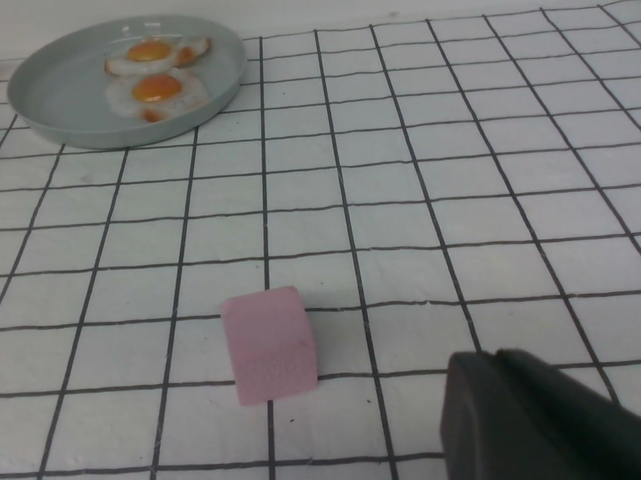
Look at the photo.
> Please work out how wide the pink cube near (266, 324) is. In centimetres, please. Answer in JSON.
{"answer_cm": 3.5}
